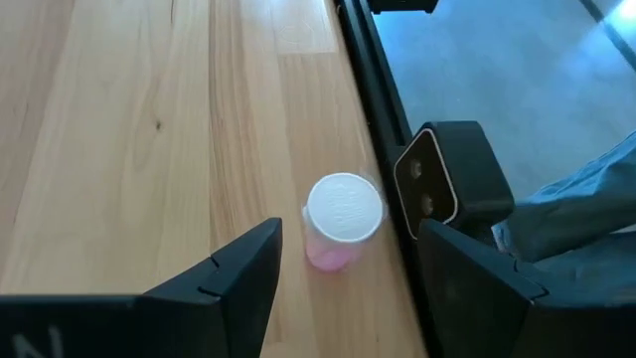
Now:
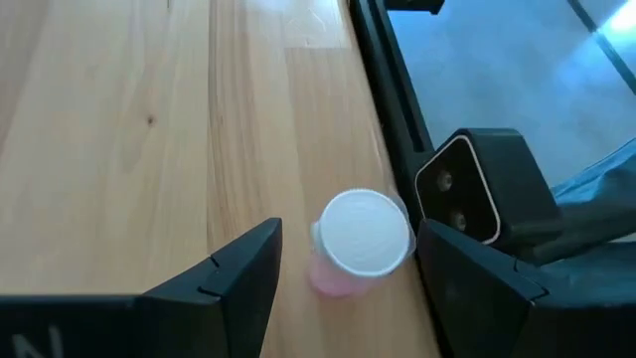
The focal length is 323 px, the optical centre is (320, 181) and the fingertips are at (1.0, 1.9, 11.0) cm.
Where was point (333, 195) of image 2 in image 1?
[317, 180]
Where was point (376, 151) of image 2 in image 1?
[361, 146]
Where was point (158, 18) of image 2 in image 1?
[162, 32]
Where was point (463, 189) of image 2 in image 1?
[430, 176]
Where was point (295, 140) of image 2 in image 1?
[287, 139]
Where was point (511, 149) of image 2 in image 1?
[470, 139]
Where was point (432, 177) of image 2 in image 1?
[408, 167]
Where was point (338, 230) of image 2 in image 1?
[324, 208]
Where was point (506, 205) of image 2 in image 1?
[462, 187]
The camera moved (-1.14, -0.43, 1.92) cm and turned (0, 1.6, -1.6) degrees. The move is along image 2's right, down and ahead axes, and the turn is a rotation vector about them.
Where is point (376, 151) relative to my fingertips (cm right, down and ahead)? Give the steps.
In image 1: (361, 146)
Lens distortion: small
Without the rotation = (361, 146) rotated by (0, -1.6, 1.6) degrees = (353, 147)
Parallax in x = 353 - 376 = -23 px
Pixels from centre = 353 - 320 = 33 px
Depth = (focal length * move right - pixels from centre * move ahead) / parallax = (323 * (-1.14) - 33 * 1.92) / (-23) = (-368.22 - 63.36) / (-23) = -431.58 / (-23) = 18.8 cm
Right of the camera = (x - centre x) * depth / focal length = (376 - 320) * 18.8 / 323 = 3.3 cm
Down from the camera = (y - centre y) * depth / focal length = (151 - 181) * 18.8 / 323 = -1.7 cm
From the fingertips = (right, down, depth) - fingertips = (3.3, -1.7, 18.8) - (1.0, 1.9, 11.0) = (2.3, -3.6, 7.8) cm
Is that point where the fingertips would close? no
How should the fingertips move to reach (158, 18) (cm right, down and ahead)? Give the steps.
In image 1: (162, 32)
Lens distortion: small
Without the rotation = (162, 32) rotated by (0, -1.6, 1.6) degrees = (155, 25)
Parallax in y = 25 - 18 = 7 px, too small to triangulate
Estimated depth: about 20.8 cm
Right of the camera: about -10.6 cm
Down from the camera: about -10.7 cm
From the fingertips = (right, down, depth) - fingertips = (-10.6, -10.7, 20.8) - (1.0, 1.9, 11.0) = (-11.6, -12.6, 9.8) cm
Is that point where the fingertips would close? no
